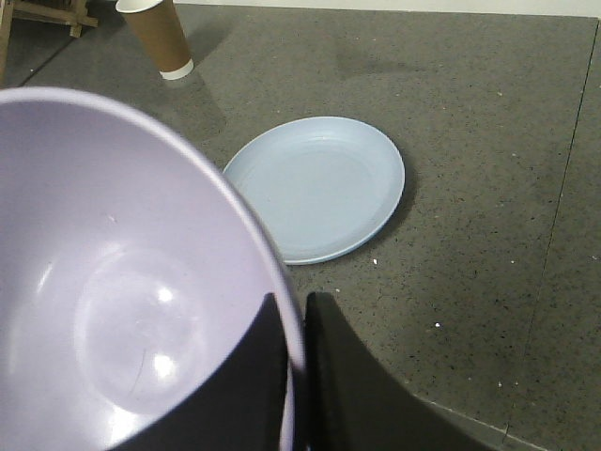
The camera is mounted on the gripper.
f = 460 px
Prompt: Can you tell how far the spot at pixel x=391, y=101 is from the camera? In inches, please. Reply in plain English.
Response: From the lens, the spot at pixel x=391, y=101 is about 25.5in away.

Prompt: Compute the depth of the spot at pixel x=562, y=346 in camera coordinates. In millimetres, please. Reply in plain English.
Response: Measured from the camera, the spot at pixel x=562, y=346 is 394mm away.

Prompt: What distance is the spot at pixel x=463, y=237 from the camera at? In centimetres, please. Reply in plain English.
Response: Along the camera's viewing axis, the spot at pixel x=463, y=237 is 48.2cm out.

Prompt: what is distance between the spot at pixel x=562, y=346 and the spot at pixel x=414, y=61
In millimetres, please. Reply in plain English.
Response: The spot at pixel x=562, y=346 and the spot at pixel x=414, y=61 sit about 453mm from each other.

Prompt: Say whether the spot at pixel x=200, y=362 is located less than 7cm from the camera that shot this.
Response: no

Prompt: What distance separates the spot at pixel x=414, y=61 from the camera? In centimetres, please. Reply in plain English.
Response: Measured from the camera, the spot at pixel x=414, y=61 is 69.5cm away.

